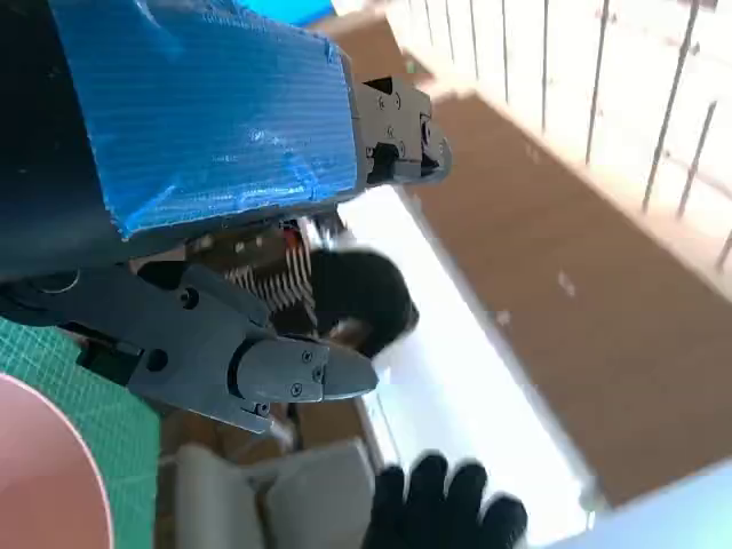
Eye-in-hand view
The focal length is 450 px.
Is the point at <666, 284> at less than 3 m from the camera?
yes
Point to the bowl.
<40, 469>
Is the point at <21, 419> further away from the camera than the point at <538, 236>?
no
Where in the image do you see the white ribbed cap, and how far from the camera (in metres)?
I can't spot any white ribbed cap.
